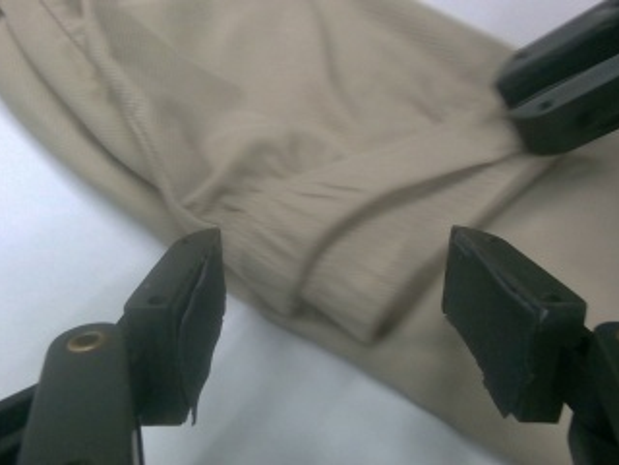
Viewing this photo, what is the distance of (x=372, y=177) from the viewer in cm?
14.3

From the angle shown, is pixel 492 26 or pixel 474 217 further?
pixel 492 26

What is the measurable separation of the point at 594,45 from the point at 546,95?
20 mm

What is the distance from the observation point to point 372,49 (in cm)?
19.4

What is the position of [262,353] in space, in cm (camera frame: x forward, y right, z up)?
(11.6, -1.3, -3.4)

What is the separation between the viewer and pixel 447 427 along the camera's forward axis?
92 mm

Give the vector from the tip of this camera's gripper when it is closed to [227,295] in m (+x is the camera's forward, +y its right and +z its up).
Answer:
(0.002, -0.029, -0.011)

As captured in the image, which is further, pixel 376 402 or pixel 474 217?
pixel 474 217

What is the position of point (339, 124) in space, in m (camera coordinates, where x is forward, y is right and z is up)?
(0.169, 0.012, 0.043)

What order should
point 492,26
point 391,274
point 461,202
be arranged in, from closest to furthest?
1. point 391,274
2. point 461,202
3. point 492,26

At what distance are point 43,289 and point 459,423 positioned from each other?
0.402 ft

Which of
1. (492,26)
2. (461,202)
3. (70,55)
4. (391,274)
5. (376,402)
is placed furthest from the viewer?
(492,26)

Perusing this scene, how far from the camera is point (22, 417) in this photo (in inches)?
2.30

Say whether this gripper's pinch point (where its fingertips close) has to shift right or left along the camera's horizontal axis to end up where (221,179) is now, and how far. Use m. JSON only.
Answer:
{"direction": "left", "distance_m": 0.036}

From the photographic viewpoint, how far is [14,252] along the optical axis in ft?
0.44

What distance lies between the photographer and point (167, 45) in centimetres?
18.4

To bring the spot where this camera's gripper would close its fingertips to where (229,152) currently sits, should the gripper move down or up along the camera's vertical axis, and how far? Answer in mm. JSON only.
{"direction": "up", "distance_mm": 35}

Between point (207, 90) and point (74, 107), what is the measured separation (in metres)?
0.05

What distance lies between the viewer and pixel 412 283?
0.379ft

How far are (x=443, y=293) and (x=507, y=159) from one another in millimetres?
76

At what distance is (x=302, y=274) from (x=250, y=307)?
0.055 feet

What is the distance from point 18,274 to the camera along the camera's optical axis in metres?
0.13

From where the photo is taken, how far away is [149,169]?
140 mm

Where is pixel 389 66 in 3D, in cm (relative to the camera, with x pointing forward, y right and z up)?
(18.8, 3.6, 7.4)

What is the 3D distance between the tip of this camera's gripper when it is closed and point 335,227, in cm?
1.5

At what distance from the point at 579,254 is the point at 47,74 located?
210 mm
